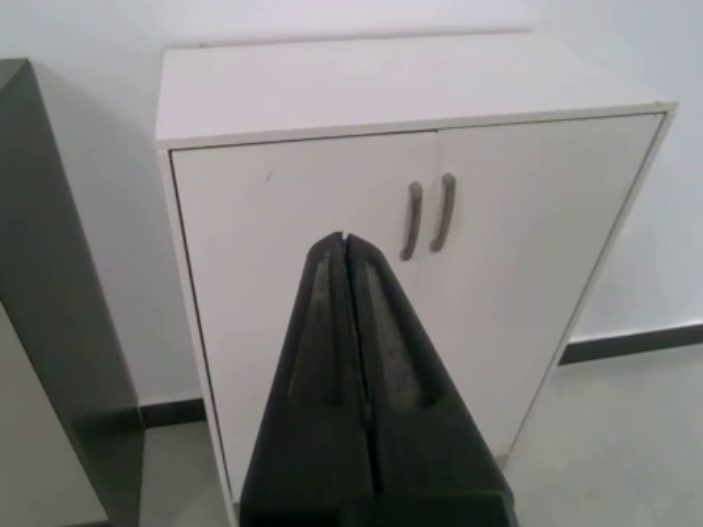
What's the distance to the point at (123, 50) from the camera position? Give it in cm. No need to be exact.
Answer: The z-distance from the camera to the point at (123, 50) is 61 cm.
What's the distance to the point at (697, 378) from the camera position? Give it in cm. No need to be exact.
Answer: The z-distance from the camera to the point at (697, 378) is 123 cm.
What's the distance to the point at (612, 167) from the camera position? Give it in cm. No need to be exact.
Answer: The z-distance from the camera to the point at (612, 167) is 56 cm.
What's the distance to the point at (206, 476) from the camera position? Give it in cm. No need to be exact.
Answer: The z-distance from the camera to the point at (206, 476) is 97 cm.
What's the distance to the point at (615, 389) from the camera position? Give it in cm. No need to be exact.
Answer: The z-distance from the camera to the point at (615, 389) is 118 cm.
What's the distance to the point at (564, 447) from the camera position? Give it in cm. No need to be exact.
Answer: The z-distance from the camera to the point at (564, 447) is 107 cm.
